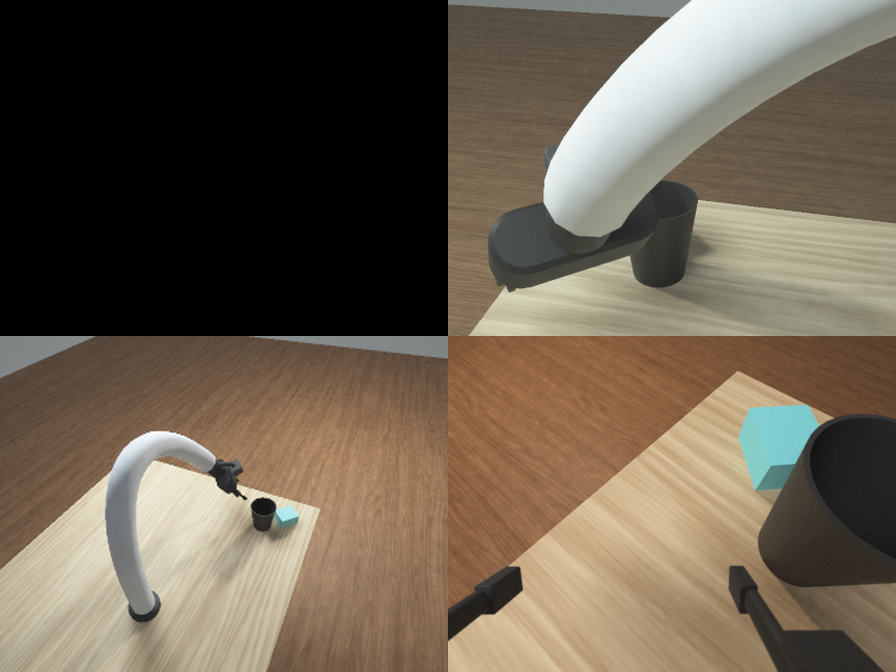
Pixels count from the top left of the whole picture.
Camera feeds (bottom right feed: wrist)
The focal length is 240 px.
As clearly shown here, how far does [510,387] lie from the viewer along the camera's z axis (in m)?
1.50

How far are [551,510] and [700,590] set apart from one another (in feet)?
3.58

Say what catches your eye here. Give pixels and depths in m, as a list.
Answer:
- block (775,442): 0.195 m
- cup (851,493): 0.162 m

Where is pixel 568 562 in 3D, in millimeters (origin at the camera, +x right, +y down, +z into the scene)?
(-79, 45, 180)

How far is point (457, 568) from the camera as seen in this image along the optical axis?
0.96 metres

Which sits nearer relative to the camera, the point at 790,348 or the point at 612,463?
the point at 612,463

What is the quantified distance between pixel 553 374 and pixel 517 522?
1.08 metres

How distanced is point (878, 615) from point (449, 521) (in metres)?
1.45

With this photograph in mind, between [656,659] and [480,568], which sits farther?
[480,568]

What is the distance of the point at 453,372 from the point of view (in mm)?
1555

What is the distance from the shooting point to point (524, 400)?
144.9cm

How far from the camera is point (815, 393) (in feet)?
5.13

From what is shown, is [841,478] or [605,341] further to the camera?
[605,341]

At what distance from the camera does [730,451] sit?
0.24 metres

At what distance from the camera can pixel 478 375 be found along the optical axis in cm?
154.6

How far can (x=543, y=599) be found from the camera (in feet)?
0.55

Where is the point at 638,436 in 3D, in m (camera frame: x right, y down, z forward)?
(-0.188, -0.377, 1.332)

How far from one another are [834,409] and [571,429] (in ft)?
5.31
